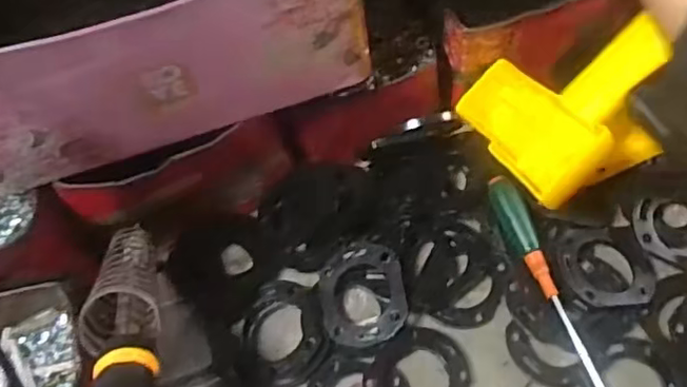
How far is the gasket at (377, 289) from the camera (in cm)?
37.0
